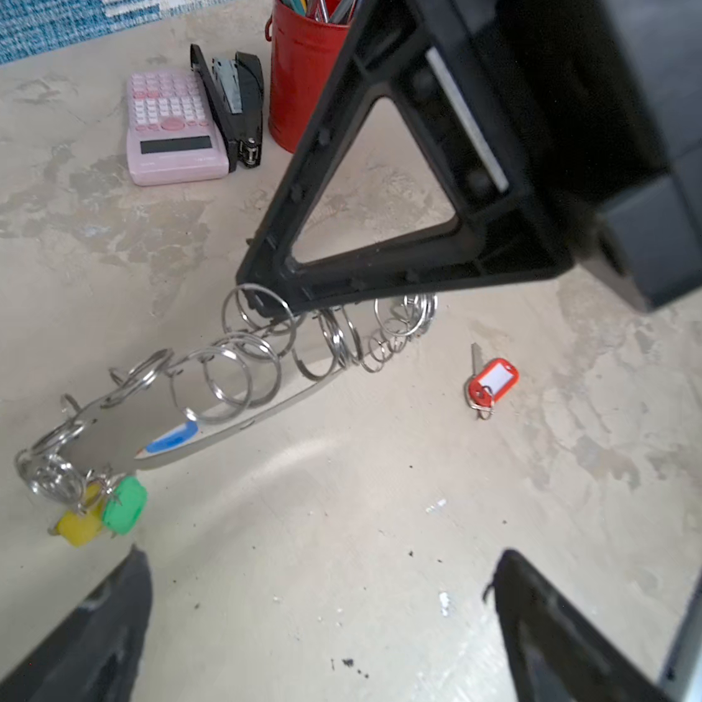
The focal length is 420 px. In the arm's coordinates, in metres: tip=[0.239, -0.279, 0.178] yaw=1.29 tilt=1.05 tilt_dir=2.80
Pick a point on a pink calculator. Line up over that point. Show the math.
Pink calculator: at (173, 138)
Where the gripper would land: (285, 601)
Gap right in the picture: about -0.116 m
Gap up in the picture: about 0.336 m
Picture right, in the arm's axes = (cos(yaw), sin(yaw)) = (cos(1.29), sin(1.29)) = (0.277, 0.961)
Picture up, in the arm's axes = (-sin(yaw), cos(yaw)) = (-0.961, 0.277)
Move = gap right * picture right + gap up * picture up = -0.116 * (0.277, 0.961) + 0.336 * (-0.961, 0.277) = (-0.355, -0.018) m
Target = tip + move = (0.239, -0.279) + (-0.355, -0.018) = (-0.116, -0.297) m
Distance to move = sqrt((-0.355)^2 + (-0.018)^2) = 0.355 m
Already lined up (within 0.02 m)? 0.355 >= 0.02, so no
